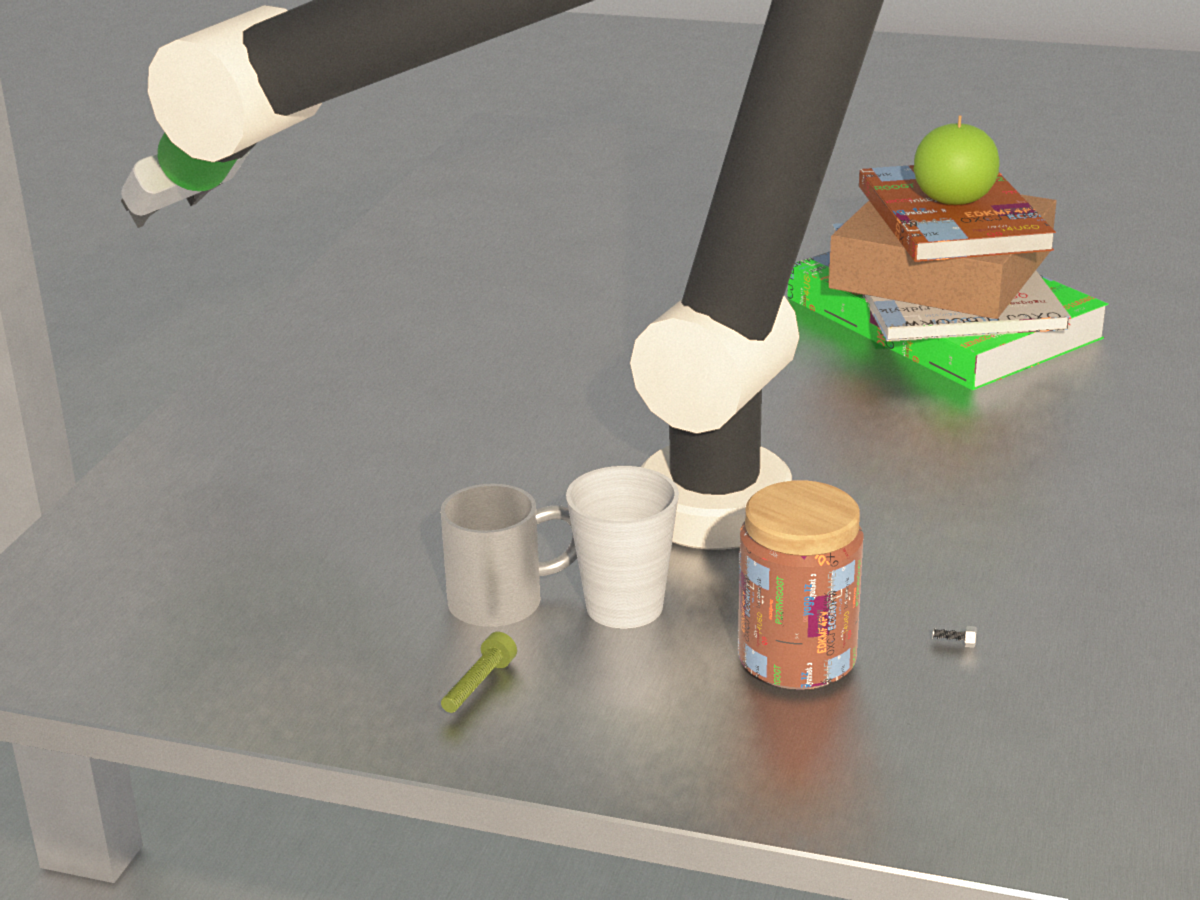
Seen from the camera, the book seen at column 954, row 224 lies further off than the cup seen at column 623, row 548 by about 36 cm.
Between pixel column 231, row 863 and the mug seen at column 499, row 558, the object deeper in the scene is pixel column 231, row 863.
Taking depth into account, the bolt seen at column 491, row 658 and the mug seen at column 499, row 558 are 7 cm apart.
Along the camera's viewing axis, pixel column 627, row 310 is 174 cm out.
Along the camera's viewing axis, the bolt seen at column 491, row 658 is 123 cm out.
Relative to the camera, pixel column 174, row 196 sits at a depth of 150 cm.
